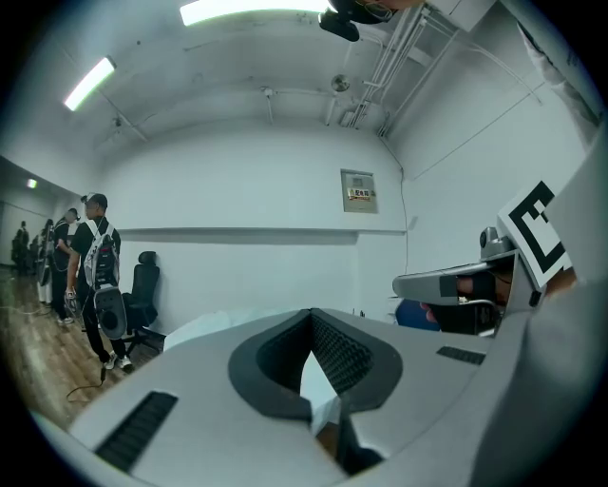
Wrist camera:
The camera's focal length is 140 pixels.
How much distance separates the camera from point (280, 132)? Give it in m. 1.597
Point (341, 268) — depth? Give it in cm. 162.3
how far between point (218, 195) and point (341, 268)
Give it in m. 1.622
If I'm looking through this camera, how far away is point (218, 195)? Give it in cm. 140.9
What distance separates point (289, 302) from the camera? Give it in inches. 59.0
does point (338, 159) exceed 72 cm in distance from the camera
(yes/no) Yes
